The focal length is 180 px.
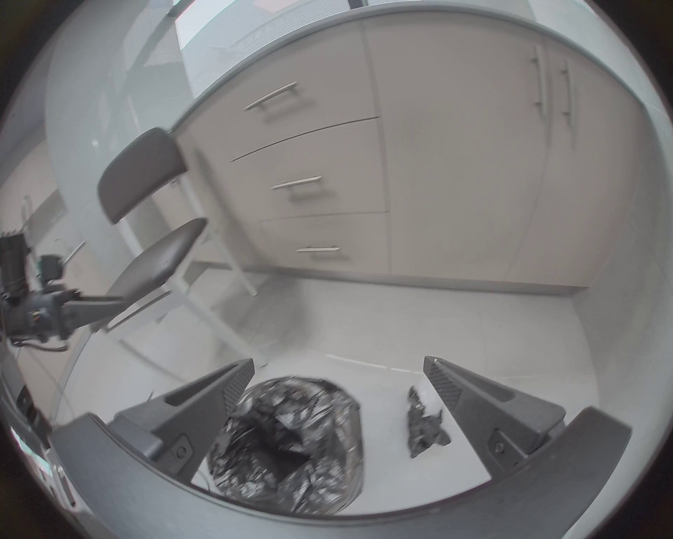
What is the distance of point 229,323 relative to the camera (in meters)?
0.73

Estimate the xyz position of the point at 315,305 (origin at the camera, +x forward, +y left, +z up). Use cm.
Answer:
(71.1, 8.2, -14.1)

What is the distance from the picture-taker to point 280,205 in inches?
21.14

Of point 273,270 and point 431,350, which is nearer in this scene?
point 431,350

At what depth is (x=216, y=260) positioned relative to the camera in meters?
0.93

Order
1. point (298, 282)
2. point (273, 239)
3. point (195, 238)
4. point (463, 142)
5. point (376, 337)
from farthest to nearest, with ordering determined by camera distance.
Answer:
point (298, 282)
point (273, 239)
point (376, 337)
point (195, 238)
point (463, 142)

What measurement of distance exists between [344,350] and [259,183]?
58.3 centimetres

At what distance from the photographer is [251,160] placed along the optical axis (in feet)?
1.48

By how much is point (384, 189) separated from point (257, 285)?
756mm

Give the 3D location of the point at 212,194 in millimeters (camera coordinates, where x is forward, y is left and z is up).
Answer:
(589, 480, 292)

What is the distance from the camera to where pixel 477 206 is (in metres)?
0.35

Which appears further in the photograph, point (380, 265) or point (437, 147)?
point (380, 265)

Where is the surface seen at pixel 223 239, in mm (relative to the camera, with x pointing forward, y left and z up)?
(767, 533, 145)

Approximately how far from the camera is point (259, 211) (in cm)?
58.0

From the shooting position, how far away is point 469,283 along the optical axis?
22.57 inches

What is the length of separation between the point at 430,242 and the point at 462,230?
9.1cm

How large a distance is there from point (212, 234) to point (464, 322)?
935 millimetres

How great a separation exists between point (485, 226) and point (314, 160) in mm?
461

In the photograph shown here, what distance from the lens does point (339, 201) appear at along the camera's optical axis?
18.50 inches

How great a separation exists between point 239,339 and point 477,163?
2.424 ft

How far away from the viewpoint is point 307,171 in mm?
435

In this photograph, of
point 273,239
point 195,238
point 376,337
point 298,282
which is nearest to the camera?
point 195,238

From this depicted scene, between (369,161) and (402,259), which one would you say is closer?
(369,161)
